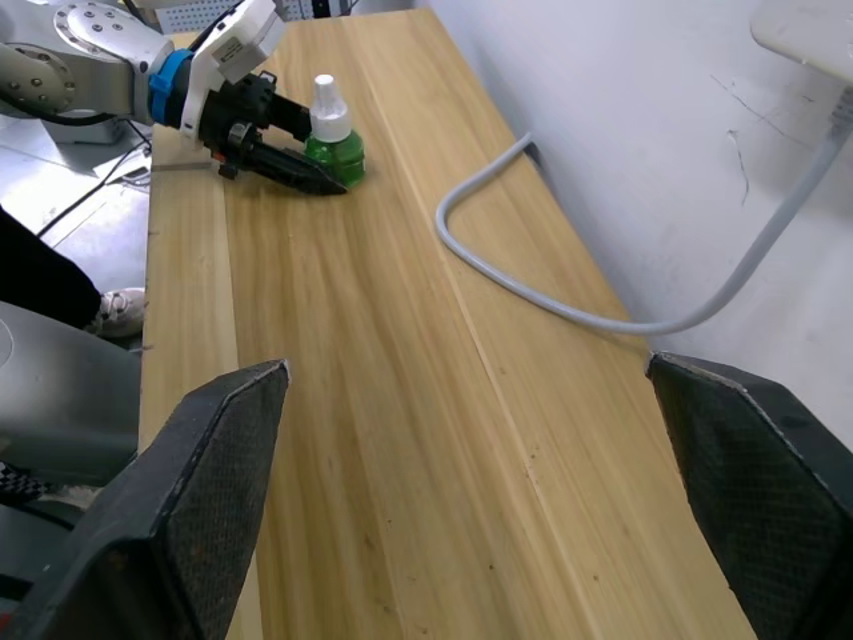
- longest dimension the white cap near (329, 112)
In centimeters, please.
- 4.5 centimeters
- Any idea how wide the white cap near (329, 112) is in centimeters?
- 2.6 centimeters
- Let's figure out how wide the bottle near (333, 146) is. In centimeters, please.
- 3.7 centimeters
